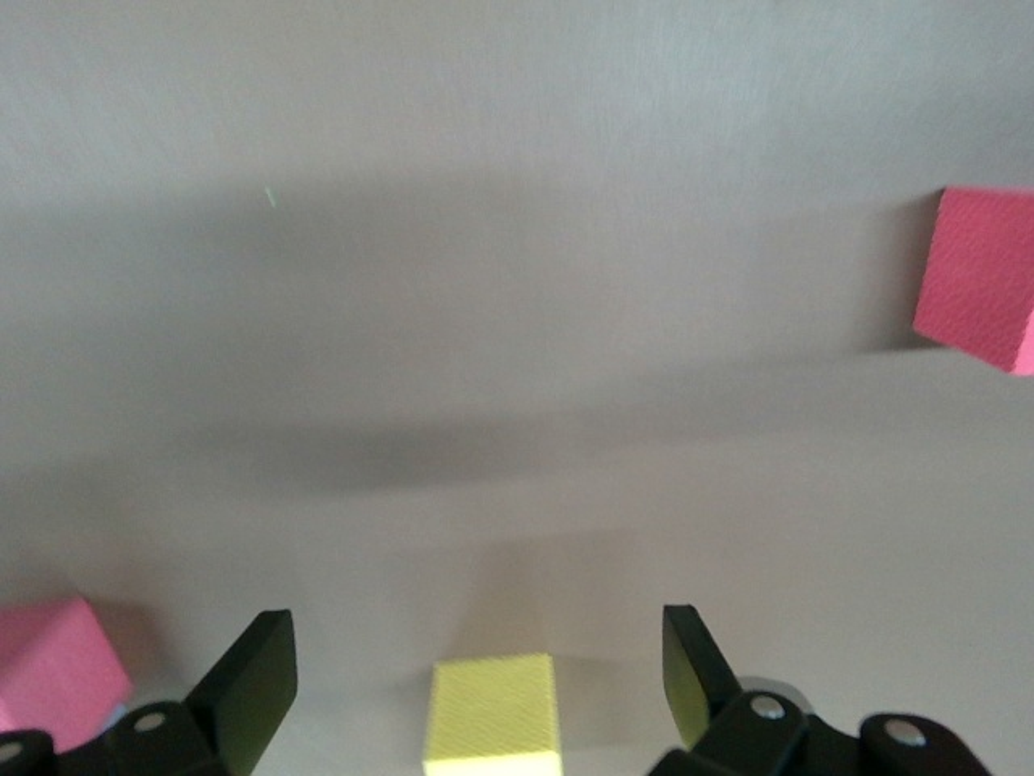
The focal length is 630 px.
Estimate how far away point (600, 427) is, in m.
0.284
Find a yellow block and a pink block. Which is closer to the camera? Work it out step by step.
Yellow block: pixel (493, 704), depth ≈ 30.1 cm
Pink block: pixel (978, 283), depth ≈ 23.4 cm
Compare the depths: 23.4 < 30.1
Answer: pink block
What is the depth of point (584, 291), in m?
0.261
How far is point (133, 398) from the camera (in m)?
0.273
